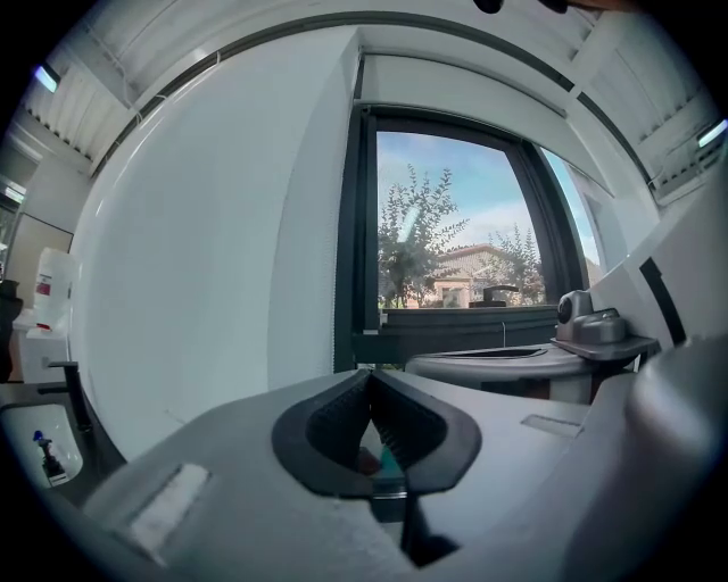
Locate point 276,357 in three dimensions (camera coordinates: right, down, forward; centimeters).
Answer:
(-6.4, 5.0, 11.2)

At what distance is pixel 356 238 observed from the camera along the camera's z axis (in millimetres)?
377

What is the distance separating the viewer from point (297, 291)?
0.507ft

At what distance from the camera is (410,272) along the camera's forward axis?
1.362 feet

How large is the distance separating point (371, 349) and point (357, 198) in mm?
352

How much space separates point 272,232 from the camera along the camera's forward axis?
0.11m

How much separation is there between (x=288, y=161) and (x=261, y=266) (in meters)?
0.10

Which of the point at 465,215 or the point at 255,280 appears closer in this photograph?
the point at 255,280

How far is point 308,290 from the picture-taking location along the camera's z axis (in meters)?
0.19

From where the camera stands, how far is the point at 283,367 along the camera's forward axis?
12.1 centimetres

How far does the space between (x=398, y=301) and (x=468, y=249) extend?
254 mm

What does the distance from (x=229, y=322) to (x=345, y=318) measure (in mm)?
235

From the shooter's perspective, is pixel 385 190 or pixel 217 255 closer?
pixel 217 255

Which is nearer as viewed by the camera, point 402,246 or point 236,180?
point 236,180

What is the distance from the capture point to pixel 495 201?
0.46m

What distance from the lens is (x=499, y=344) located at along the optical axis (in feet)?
1.12

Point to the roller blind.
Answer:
(468, 88)

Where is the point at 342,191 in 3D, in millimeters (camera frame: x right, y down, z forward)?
(-52, -228, 369)
